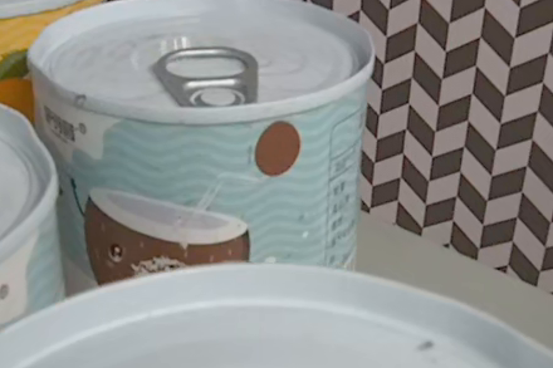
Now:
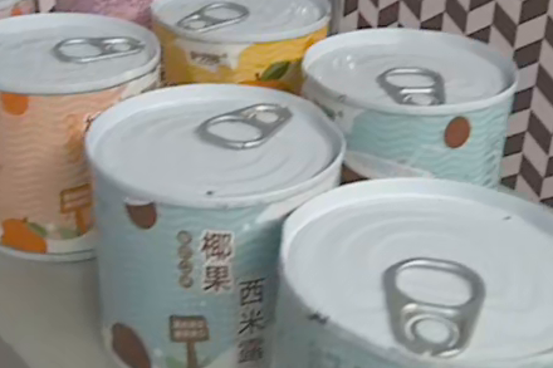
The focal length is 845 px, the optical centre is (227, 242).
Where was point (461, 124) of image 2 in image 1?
[284, 136]
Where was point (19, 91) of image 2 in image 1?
out of view
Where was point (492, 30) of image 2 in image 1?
[362, 14]
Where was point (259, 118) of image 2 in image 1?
out of view
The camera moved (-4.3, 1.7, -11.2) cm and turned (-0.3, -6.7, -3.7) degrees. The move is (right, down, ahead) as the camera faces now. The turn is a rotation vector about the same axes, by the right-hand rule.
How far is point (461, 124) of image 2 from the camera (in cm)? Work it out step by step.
Same point in image 1: (284, 136)
Lens distortion: small, but non-square pixels can throw off triangulation
Depth by eye ≈ 27.1 cm
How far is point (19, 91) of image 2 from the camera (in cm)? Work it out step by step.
Same point in image 1: out of view, so can't triangulate
Depth by eye ≈ 27.7 cm
